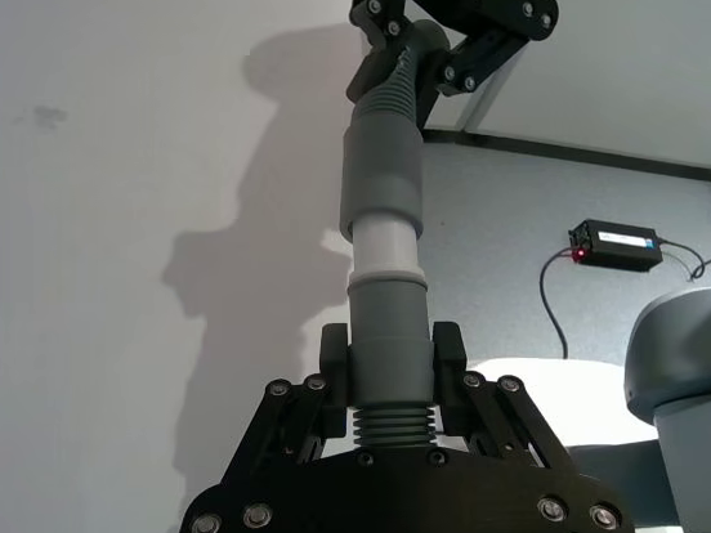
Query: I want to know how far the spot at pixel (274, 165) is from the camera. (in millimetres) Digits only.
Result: 404
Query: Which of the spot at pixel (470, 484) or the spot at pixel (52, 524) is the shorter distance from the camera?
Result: spot at pixel (470, 484)
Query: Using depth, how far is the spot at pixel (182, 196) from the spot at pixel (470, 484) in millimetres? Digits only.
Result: 300
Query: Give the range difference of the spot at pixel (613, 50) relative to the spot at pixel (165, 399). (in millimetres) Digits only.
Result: 692
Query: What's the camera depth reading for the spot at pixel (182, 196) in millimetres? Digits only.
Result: 355
